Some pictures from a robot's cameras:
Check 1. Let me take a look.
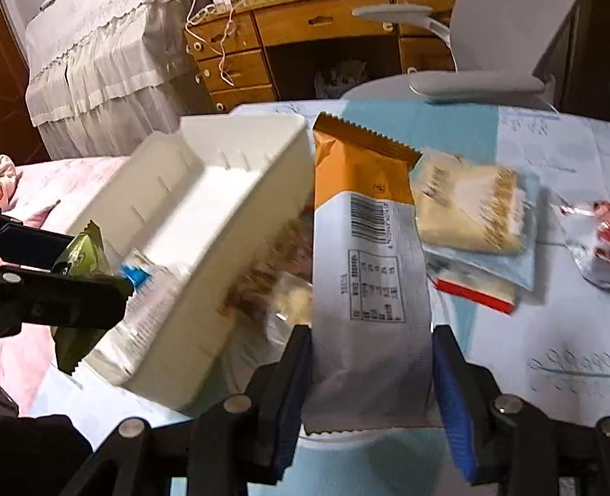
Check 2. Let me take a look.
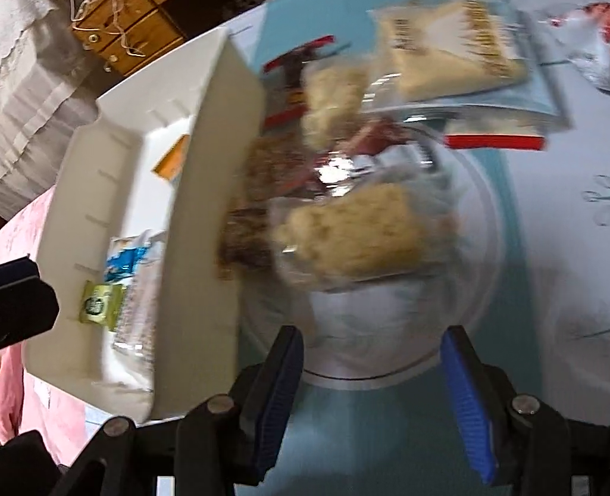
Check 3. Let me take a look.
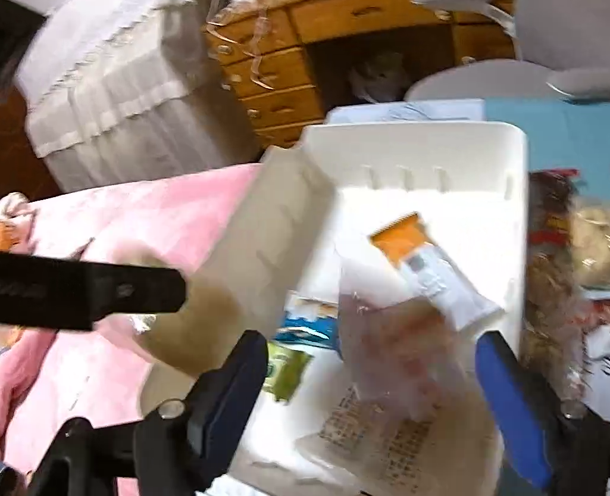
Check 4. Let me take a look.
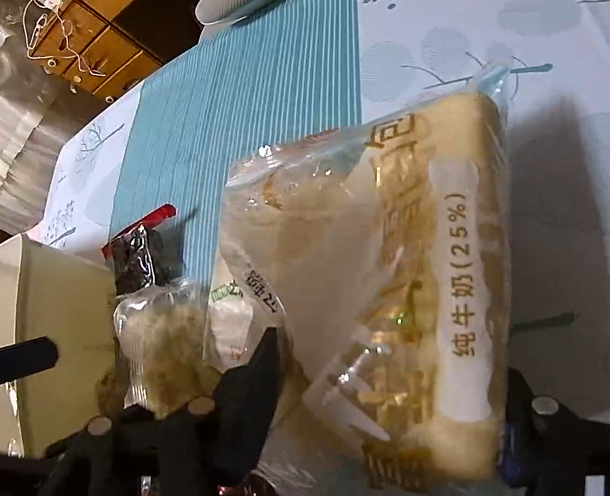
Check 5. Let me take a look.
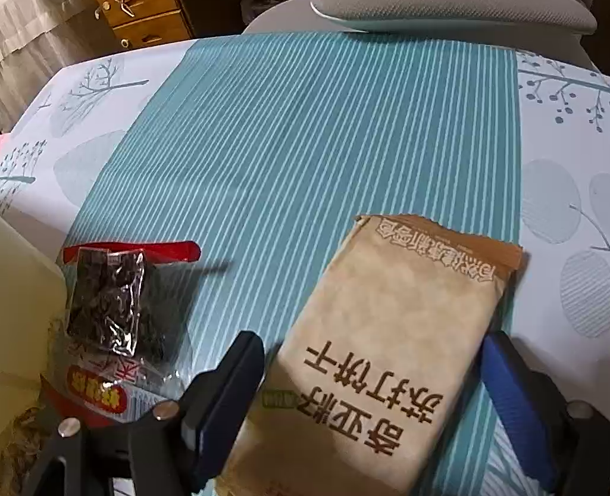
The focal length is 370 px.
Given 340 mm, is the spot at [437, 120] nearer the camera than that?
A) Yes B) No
A
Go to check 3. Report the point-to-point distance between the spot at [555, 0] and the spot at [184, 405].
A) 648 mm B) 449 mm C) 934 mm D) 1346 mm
C
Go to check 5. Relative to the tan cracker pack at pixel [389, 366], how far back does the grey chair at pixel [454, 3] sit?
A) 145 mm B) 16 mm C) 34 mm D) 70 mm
D
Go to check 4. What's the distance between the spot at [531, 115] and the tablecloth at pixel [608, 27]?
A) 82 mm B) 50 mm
A
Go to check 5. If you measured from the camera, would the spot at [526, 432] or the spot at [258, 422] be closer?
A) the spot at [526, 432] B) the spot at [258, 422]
A
